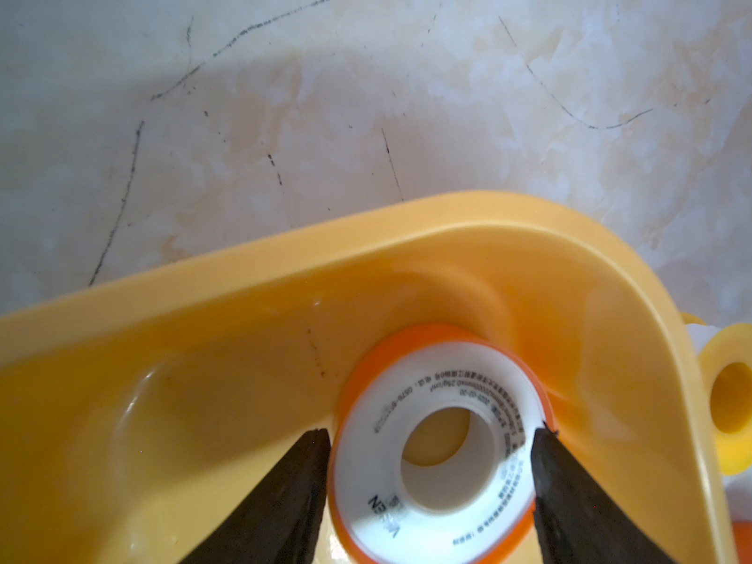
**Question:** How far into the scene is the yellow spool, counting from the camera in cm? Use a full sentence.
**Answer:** Measured from the camera, the yellow spool is 12.8 cm away.

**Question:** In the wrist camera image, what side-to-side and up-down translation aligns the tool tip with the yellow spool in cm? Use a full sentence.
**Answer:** In the plane perpendicular to the gripper's axis, the tool must move to align with the yellow spool by 12.8 cm right and 0.2 cm up.

